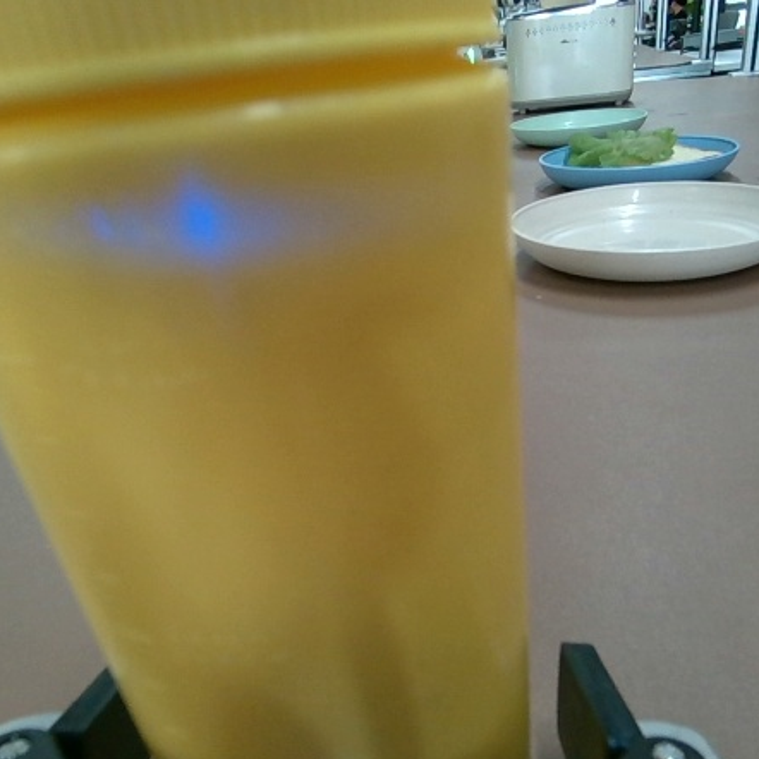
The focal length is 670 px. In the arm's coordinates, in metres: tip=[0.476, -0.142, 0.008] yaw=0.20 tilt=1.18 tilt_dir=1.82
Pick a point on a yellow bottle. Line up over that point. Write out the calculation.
Yellow bottle: pixel (208, 224)
Going straight down, the gripper lands at: (377, 692)
Offset right in the picture ≈ 0.005 m, after correcting for the viewing angle (in raw pixels, the point is left of the landing spot)
Offset up in the picture ≈ -0.047 m, after correcting for the viewing angle (in raw pixels, the point is above the landing spot)
Picture right, in the arm's axes = (cos(yaw), sin(yaw)) = (cos(0.20), sin(0.20)) = (0.980, 0.199)
Picture up, in the arm's axes = (-sin(yaw), cos(yaw)) = (-0.199, 0.980)
Move = offset right × picture right + offset up × picture up = 0.005 × (0.980, 0.199) + (-0.047) × (-0.199, 0.980) = (0.014, -0.045) m
New position = tip + move = (0.476, -0.142) + (0.014, -0.045) = (0.490, -0.187) m
Length of the move = √(0.014² + (-0.045)²) = 0.047 m
Already lined up (within 0.02 m)? 0.047 ≥ 0.02, so no
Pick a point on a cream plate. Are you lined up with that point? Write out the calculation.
Cream plate: pixel (680, 230)
Going straight down, the gripper lands at: (377, 692)
Offset right in the picture ≈ 0.212 m
Offset up in the picture ≈ 0.371 m
Picture right, in the arm's axes = (cos(yaw), sin(yaw)) = (cos(0.20), sin(0.20)) = (0.980, 0.199)
Picture up, in the arm's axes = (-sin(yaw), cos(yaw)) = (-0.199, 0.980)
Move = offset right × picture right + offset up × picture up = 0.212 × (0.980, 0.199) + 0.371 × (-0.199, 0.980) = (0.134, 0.406) m
New position = tip + move = (0.476, -0.142) + (0.134, 0.406) = (0.610, 0.264) m
Length of the move = √(0.134² + 0.406²) = 0.428 m
Lined up (within 0.02 m)? 0.428 ≥ 0.02, so no
